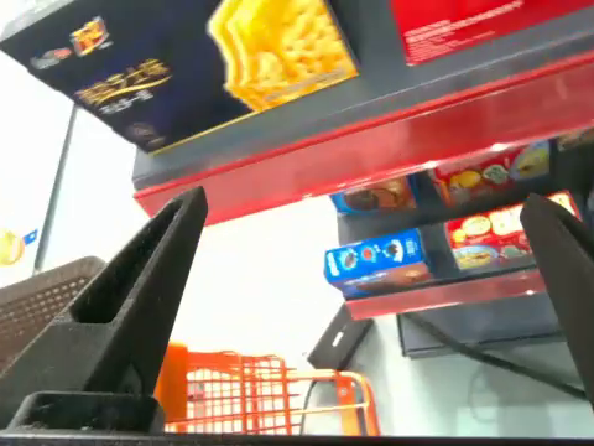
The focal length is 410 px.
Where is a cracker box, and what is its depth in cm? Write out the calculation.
Location: (173, 67)
Opposite edges: (35, 76), (354, 76)
Span in the image = 354 − 35 = 319 px
True span ≈ 17.2 cm
Depth = focal length × true span ÷ span in the image = 410 × 17.2 ÷ 319 = 22.1 cm
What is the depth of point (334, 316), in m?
1.092
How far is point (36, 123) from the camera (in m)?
1.660
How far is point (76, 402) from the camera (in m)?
0.063
